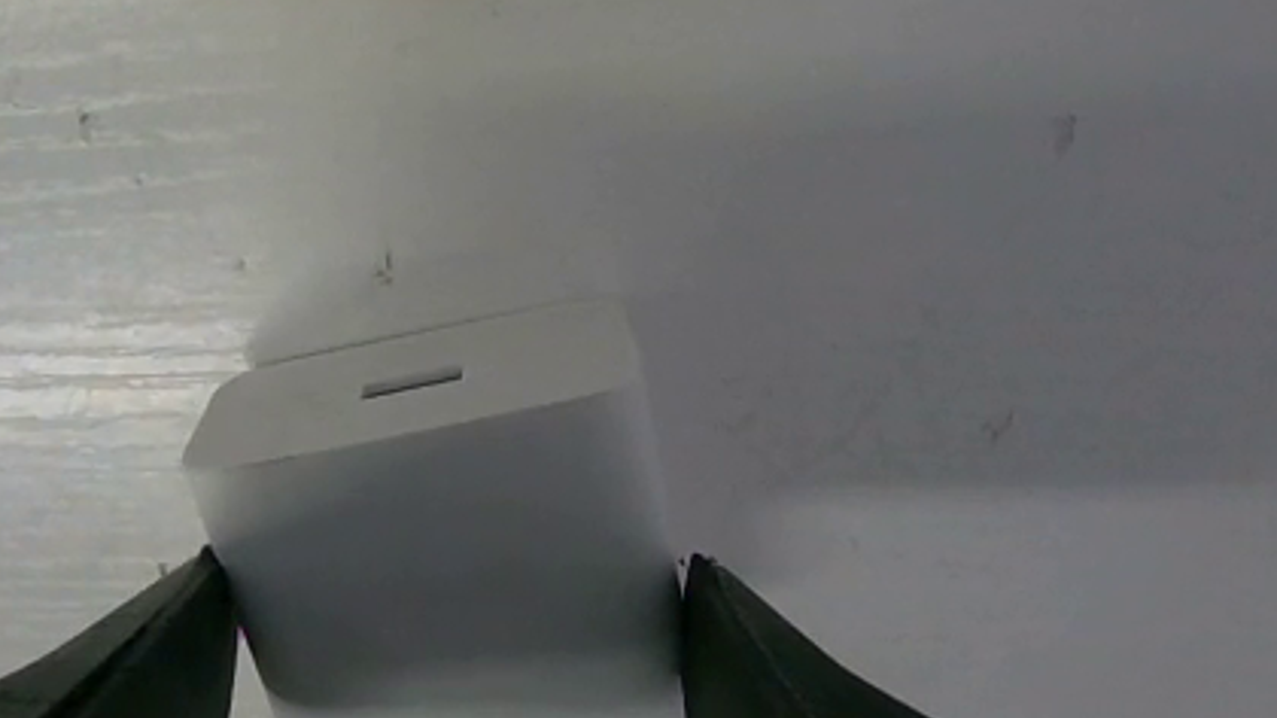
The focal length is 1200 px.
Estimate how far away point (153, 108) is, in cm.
14.6
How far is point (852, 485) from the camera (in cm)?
16.6
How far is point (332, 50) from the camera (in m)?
0.142
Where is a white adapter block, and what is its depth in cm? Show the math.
Position in the image: (430, 506)
Opposite edges: (242, 613), (663, 532)
Apparent size = sqrt((663 - 242)**2 + (613 - 532)**2) = 429 px
True size ~ 5.0 cm
Distance = focal length * true size / apparent size = 1200 * 5.0 / 429 = 14.0 cm
